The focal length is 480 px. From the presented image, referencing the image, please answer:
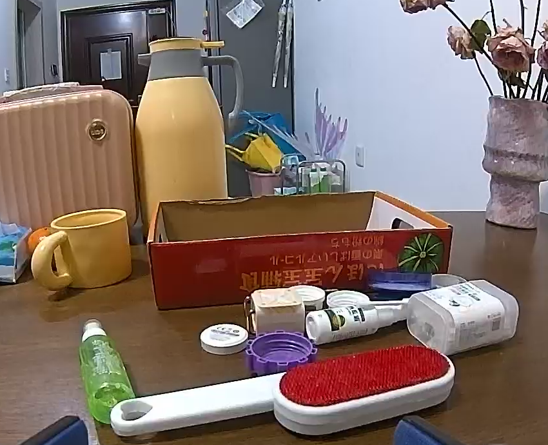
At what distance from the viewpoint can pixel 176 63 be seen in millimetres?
693

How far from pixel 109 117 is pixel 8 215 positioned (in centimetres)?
21.3

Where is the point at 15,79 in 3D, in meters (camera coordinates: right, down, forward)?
(-1.903, -1.155, 3.170)

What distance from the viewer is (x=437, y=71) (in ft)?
4.886

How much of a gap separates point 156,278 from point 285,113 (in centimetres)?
300.3

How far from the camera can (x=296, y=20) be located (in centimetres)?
309.2

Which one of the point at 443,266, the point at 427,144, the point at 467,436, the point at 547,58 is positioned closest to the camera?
the point at 467,436

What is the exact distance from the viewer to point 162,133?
694 millimetres

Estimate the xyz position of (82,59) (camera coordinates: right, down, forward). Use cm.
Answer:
(-192.5, -175.6, 452.4)

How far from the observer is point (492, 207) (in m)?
0.864

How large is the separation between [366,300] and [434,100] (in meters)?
1.259

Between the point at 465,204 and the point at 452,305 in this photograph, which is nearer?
the point at 452,305

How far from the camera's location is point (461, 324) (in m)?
0.365

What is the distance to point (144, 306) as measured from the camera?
0.485 m

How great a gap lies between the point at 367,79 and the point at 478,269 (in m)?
1.628

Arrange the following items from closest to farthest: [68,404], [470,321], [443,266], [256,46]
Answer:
[68,404] < [470,321] < [443,266] < [256,46]

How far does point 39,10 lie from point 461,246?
170.65 inches

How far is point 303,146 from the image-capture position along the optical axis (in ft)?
9.816

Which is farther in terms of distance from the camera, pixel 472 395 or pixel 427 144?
pixel 427 144

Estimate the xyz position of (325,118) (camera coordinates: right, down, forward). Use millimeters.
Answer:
(291, -588, 2657)

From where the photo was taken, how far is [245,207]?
27.47 inches

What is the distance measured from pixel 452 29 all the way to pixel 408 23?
35.06 inches

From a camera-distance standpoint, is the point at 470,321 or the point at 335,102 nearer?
the point at 470,321
